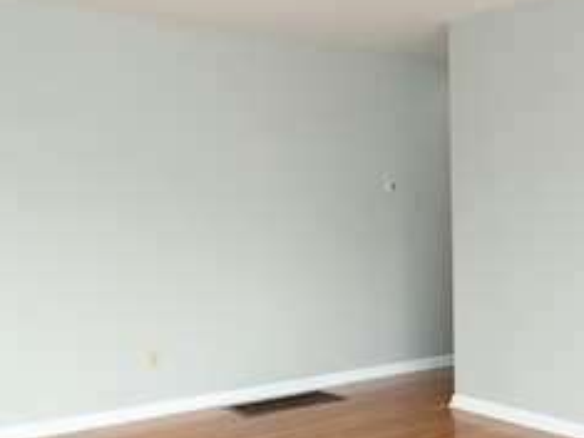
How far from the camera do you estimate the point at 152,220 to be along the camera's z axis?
484 cm

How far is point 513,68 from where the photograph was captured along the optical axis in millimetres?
4715

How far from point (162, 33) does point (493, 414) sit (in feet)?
9.78

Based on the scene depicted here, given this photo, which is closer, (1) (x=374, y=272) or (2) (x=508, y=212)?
(2) (x=508, y=212)

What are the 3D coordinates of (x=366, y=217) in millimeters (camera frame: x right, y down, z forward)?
(520, -16, 5841)

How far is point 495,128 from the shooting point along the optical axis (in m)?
4.82

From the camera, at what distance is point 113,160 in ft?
15.3

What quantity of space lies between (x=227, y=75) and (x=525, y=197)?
196 centimetres

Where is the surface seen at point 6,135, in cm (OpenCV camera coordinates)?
(-154, -45, 424)

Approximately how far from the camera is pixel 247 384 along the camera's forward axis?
17.3ft

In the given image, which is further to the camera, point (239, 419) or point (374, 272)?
point (374, 272)

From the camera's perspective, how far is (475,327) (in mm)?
4982

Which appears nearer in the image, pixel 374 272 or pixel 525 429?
pixel 525 429

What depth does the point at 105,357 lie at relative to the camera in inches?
182

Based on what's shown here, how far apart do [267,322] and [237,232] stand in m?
0.63

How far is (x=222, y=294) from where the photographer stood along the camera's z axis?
515cm

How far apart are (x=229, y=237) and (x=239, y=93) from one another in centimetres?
93

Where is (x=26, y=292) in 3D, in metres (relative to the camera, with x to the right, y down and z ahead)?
(-1.45, 0.40, 4.34)

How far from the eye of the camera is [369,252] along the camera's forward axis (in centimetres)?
585

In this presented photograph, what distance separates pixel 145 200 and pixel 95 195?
33 centimetres

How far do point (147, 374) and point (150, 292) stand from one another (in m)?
0.48
